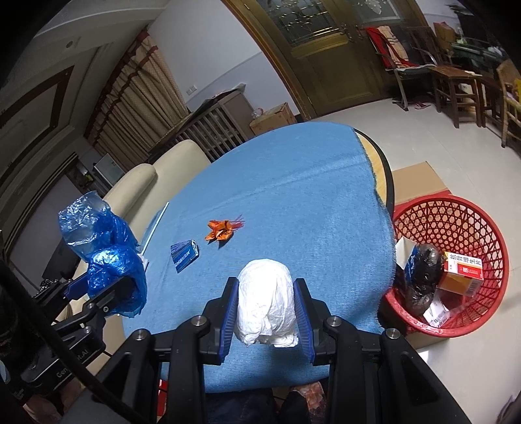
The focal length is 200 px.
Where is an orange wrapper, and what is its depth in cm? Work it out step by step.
Location: (222, 229)
Opposite edges: (223, 220), (225, 241)
Apparent size = sqrt((225 - 223)^2 + (241 - 220)^2) = 21 px
Actual size: about 4.2 cm
Depth = focal length * actual size / apparent size = 200 * 4.2 / 21 = 40.0 cm
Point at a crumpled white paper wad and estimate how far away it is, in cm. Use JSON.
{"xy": [265, 303], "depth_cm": 9.7}
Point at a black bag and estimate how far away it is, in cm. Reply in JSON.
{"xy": [423, 277], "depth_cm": 23.2}
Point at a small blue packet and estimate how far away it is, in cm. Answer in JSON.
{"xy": [184, 256], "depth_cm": 42.6}
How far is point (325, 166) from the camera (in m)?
0.392
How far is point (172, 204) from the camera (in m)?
0.821
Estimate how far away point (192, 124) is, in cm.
205.5
